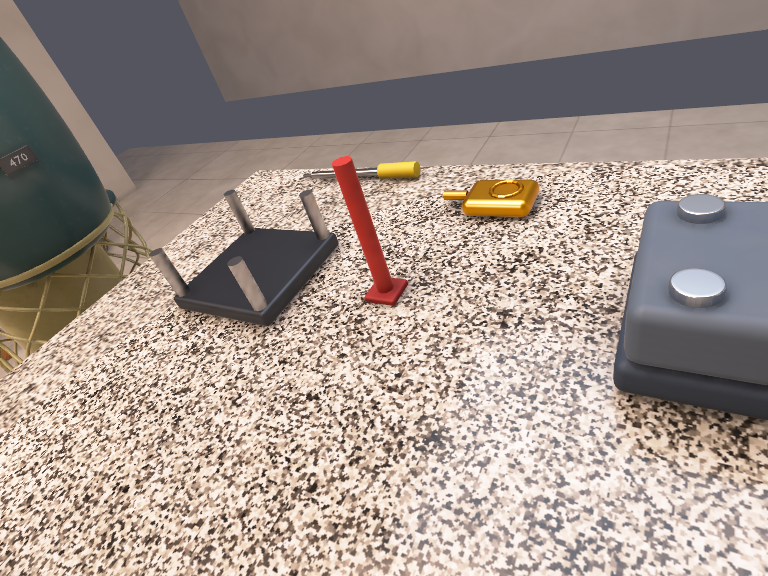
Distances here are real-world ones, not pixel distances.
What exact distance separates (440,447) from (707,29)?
147.23 inches

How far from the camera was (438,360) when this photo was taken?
0.40 meters

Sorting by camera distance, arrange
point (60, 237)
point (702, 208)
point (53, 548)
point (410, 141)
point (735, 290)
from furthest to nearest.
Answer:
point (410, 141) > point (60, 237) > point (53, 548) > point (702, 208) > point (735, 290)

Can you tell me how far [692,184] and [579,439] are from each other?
13.17 inches

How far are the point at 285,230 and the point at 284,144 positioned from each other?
321.0cm

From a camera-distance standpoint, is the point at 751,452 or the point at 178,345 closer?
the point at 751,452

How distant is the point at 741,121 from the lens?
7.006 feet

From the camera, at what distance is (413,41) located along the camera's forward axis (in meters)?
3.85

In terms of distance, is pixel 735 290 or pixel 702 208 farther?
pixel 702 208

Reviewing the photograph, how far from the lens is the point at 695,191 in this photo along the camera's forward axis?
0.48 meters

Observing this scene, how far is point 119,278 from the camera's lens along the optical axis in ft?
3.63

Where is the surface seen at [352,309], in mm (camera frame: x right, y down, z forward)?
(-32, 22, 481)

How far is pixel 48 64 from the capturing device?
10.132ft

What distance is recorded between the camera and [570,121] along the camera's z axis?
8.512 feet

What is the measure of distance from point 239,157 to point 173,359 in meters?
3.44

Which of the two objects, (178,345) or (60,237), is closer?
(178,345)

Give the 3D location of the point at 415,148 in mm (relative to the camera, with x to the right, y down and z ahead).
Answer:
(193, -856, 2874)

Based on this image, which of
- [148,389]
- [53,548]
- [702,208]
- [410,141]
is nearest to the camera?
[702,208]

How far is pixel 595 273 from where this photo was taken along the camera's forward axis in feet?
1.40

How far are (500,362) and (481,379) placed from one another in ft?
0.07

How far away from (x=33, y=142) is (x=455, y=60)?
3565 mm

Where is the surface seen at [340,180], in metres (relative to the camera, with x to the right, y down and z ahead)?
(-0.037, -0.091, 0.398)

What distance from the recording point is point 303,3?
406.4 cm
